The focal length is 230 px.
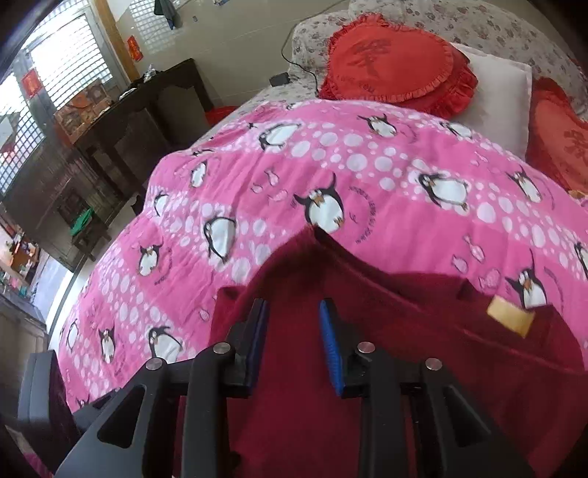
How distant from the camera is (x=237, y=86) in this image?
116.4 centimetres

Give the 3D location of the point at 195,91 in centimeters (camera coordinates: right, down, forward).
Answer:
(-71.6, -112.7, 123.3)

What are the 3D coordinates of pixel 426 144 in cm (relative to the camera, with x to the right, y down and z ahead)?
(14.9, -11.6, 20.6)

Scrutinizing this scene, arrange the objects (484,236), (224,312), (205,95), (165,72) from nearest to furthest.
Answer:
(484,236) → (224,312) → (165,72) → (205,95)

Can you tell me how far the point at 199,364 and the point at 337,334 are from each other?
5.3 cm

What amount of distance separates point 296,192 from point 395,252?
0.335 feet

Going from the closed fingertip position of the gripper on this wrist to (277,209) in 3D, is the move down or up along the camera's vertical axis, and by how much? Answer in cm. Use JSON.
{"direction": "up", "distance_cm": 7.1}

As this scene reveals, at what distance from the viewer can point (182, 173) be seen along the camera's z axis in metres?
0.302

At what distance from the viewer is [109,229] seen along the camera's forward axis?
1472mm

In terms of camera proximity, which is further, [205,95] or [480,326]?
[205,95]

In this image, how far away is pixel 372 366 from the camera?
0.212 ft

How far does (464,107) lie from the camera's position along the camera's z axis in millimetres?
299

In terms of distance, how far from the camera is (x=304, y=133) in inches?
8.99

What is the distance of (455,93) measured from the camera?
0.294 metres

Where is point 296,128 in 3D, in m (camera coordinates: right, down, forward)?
(0.002, -0.137, 0.237)

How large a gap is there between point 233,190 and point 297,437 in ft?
0.744

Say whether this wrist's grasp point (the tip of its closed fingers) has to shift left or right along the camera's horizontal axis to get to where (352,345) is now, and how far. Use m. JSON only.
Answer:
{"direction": "right", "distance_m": 0.020}

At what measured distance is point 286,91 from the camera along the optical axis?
0.618 meters

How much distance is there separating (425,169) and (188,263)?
267 mm

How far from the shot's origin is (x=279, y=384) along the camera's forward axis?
133 mm

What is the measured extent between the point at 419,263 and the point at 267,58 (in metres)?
1.313

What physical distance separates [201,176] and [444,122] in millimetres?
337

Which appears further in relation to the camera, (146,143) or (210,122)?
(146,143)

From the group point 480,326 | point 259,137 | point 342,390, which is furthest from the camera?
point 259,137

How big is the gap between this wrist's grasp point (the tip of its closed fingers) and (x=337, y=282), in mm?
30

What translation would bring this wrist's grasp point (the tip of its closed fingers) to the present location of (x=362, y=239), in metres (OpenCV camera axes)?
(0.049, -0.042, 0.034)

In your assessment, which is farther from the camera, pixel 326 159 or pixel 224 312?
pixel 326 159
